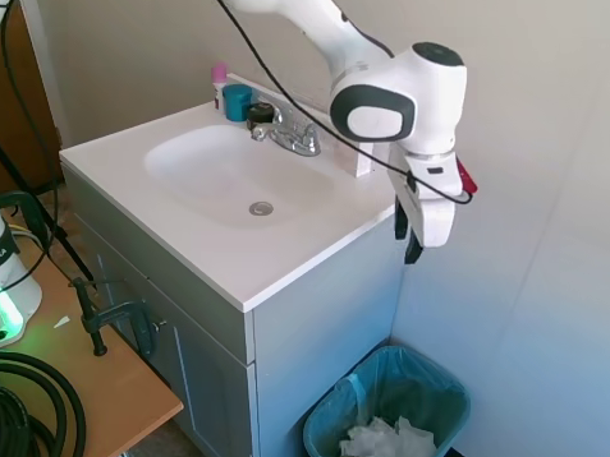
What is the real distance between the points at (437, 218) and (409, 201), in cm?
7.2
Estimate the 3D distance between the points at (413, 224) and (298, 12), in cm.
33.4
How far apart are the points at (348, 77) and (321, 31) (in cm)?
9.2
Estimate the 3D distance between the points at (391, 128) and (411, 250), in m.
0.233
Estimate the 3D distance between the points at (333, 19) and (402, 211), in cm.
31.9
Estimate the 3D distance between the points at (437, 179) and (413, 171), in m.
0.034
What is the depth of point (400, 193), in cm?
78.0
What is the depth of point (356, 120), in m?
0.635
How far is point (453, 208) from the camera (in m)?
0.673
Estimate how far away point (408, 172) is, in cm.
68.0
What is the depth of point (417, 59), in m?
0.610
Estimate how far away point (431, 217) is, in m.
0.673
